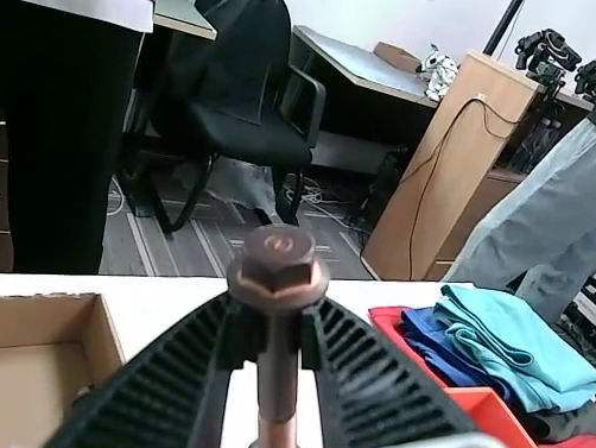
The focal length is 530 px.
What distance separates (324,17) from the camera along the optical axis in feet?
8.275

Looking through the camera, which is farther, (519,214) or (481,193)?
(481,193)

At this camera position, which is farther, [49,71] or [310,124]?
[310,124]

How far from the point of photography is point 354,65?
7.378ft

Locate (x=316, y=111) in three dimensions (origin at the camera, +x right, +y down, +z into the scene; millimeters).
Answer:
(73, -450, 2120)

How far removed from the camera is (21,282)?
48.3 cm

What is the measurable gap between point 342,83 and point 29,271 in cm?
188.3

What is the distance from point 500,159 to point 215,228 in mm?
1137

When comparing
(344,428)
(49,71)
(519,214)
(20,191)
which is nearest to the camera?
(344,428)

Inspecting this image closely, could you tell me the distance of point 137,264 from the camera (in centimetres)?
176.6

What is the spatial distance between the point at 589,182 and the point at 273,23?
1.315 meters

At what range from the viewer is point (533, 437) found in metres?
0.531

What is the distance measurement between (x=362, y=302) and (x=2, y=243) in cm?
103.6

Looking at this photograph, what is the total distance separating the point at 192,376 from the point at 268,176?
2543mm

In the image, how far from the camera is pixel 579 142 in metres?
1.377

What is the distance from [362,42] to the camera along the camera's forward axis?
2697 mm

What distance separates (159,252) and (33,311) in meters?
1.483

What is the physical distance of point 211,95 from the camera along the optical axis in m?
2.029

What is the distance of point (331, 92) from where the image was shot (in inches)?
103.32

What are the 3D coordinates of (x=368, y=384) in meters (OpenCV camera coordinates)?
(0.013, 0.029, 0.097)

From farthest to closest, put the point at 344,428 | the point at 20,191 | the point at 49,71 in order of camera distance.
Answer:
the point at 20,191, the point at 49,71, the point at 344,428

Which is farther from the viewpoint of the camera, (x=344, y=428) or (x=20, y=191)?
(x=20, y=191)

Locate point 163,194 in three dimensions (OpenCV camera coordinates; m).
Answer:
(-0.553, -0.122, 2.200)
